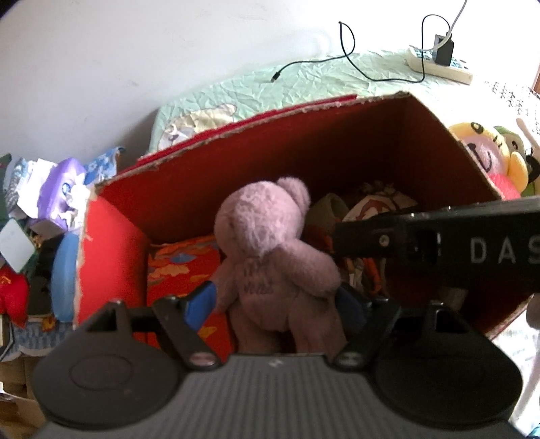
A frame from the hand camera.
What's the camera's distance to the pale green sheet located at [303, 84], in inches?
17 in
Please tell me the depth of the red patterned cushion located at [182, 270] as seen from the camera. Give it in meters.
0.21 m
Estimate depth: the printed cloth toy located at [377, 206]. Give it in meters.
0.20 m
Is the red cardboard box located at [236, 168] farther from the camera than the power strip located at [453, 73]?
no
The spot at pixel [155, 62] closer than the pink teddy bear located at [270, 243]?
no
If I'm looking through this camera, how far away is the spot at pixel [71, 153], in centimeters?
47 cm
